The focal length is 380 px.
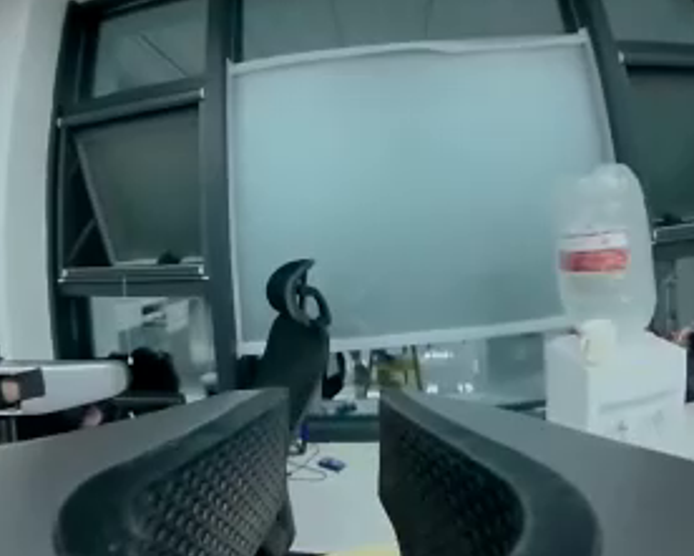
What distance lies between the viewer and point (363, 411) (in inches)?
67.74

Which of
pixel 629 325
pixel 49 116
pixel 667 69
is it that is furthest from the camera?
pixel 49 116

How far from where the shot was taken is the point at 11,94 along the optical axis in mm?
1279

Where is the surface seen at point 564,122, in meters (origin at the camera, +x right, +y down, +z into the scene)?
(0.922, -0.624, 1.385)

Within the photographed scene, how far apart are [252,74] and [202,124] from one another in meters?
0.324

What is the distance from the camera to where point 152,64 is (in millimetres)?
1645

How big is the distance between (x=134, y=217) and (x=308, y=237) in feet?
3.124

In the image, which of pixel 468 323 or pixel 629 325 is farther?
pixel 468 323

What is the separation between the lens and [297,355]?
986mm

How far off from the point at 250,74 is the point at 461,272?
1.244 metres

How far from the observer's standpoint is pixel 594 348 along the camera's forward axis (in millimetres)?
851

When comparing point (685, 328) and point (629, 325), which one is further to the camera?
point (685, 328)

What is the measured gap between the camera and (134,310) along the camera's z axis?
1.832m

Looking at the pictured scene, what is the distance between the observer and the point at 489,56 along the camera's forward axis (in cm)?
138.7

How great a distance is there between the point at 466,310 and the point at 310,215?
73.8 cm

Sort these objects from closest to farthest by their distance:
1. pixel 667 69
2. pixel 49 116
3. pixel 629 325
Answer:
pixel 629 325
pixel 667 69
pixel 49 116

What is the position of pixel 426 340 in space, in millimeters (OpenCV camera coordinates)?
(316, 256, 1537)

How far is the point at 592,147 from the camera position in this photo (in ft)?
4.540

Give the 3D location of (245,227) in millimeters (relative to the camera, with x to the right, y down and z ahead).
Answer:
(-429, -204, 1563)

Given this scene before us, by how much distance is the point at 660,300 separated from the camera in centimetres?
170.6

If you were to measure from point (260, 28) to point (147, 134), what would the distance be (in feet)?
2.473

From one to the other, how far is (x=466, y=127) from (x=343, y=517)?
1.466 metres

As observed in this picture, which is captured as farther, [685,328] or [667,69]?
[685,328]
